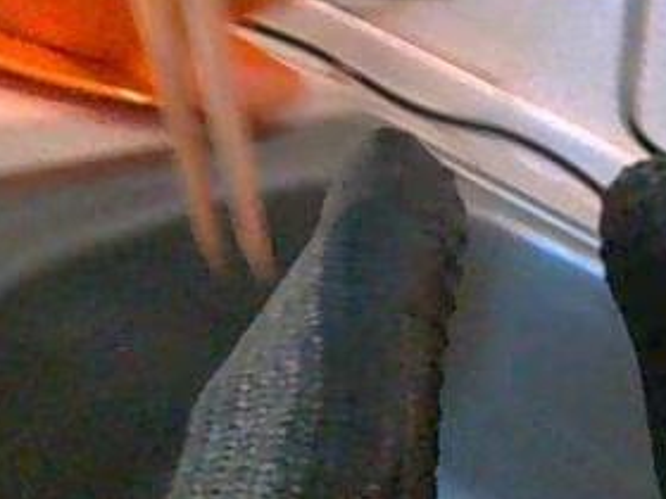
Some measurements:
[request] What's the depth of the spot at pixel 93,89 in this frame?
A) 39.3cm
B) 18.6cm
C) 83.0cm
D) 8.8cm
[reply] A
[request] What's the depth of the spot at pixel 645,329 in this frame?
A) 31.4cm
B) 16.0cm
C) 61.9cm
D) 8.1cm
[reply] D
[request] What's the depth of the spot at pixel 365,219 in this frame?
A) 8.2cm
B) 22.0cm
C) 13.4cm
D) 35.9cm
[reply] A
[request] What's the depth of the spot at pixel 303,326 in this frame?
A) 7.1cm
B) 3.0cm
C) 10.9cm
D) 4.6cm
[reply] A
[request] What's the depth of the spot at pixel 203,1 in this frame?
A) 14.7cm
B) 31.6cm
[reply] A
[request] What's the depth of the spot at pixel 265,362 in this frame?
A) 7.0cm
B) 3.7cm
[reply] A
